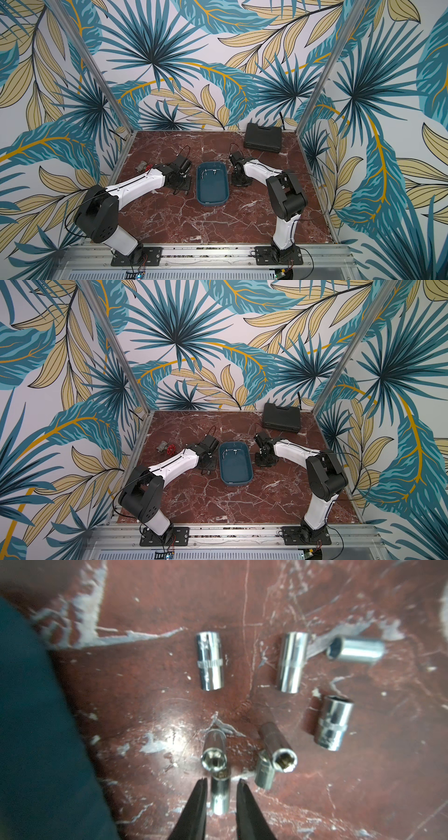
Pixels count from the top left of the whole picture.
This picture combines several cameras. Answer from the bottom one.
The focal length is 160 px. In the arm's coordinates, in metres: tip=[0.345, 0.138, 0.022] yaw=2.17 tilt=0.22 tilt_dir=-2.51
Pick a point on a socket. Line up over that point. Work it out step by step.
Socket: pixel (219, 797)
Where the gripper would land: (221, 787)
Offset right in the picture: about -0.002 m
Offset up in the picture: about -0.006 m
Picture right, in the arm's axes = (cos(yaw), sin(yaw)) = (cos(2.17), sin(2.17)) = (-0.564, 0.826)
Picture up, in the arm's axes = (-sin(yaw), cos(yaw)) = (-0.826, -0.564)
Move = offset right * picture right + offset up * picture up = -0.002 * (-0.564, 0.826) + (-0.006) * (-0.826, -0.564) = (0.006, 0.002) m
Target = tip + move = (0.345, 0.138) + (0.006, 0.002) = (0.351, 0.140) m
Distance to move = sqrt(0.006^2 + 0.002^2) = 0.006 m
Lined up to begin with (within 0.02 m)? 0.006 < 0.02, so yes
